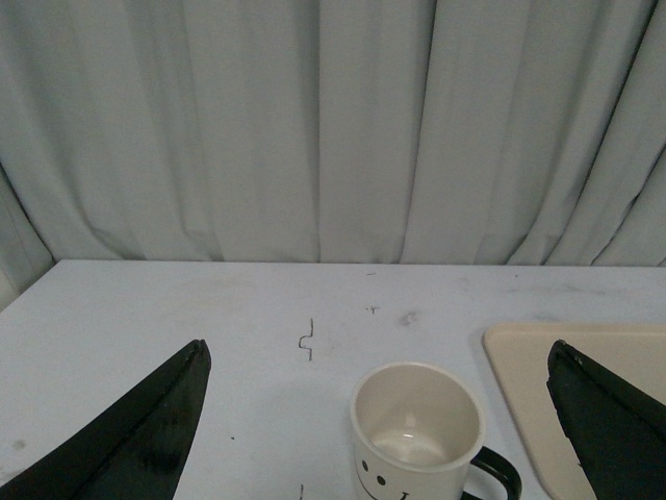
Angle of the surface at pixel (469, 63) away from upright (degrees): 4
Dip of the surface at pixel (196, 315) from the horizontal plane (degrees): 0
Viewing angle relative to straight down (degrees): 60
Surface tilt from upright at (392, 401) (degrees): 2
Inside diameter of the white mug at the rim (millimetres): 87
